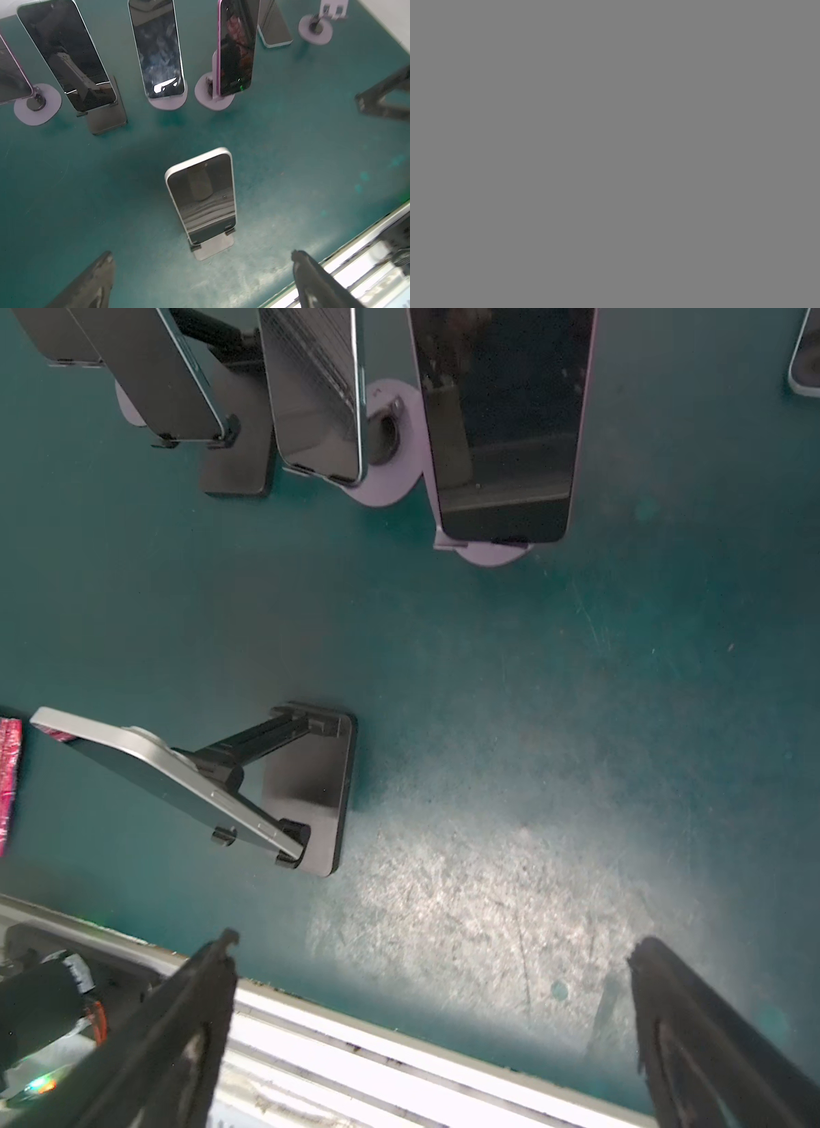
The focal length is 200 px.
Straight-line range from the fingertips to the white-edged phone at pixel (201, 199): 13.5 centimeters.
